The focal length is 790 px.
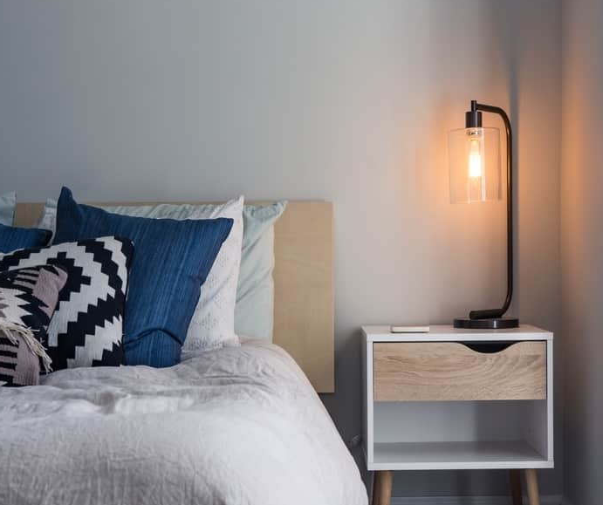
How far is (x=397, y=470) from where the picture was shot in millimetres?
2378

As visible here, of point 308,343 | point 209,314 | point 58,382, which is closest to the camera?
point 58,382

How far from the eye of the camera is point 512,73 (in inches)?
99.4

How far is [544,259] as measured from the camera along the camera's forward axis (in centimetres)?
252

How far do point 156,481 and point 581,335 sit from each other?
1655 millimetres

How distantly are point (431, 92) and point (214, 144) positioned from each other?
717 mm

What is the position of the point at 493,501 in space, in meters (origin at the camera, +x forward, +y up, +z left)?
(2.50, -0.79, -0.61)

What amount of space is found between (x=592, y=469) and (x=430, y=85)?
126cm

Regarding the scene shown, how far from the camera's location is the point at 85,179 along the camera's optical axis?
2570 mm

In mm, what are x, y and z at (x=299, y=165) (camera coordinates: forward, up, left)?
(2549, 280, 5)

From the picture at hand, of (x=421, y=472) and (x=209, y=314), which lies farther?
(x=421, y=472)

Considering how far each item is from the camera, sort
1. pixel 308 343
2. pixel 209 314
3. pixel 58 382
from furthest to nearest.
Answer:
pixel 308 343 > pixel 209 314 > pixel 58 382

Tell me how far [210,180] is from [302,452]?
1.45 m

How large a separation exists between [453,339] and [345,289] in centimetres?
45

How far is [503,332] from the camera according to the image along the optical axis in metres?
2.23

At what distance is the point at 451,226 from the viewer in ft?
8.32

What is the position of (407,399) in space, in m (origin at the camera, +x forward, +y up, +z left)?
(2.21, -0.41, -0.29)

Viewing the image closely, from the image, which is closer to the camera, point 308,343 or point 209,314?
point 209,314

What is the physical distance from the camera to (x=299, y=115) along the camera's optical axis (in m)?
2.55

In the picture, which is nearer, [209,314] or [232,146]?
[209,314]

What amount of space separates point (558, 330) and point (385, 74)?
3.24ft

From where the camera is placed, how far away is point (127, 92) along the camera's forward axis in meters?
2.56

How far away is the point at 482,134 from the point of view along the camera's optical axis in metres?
2.35
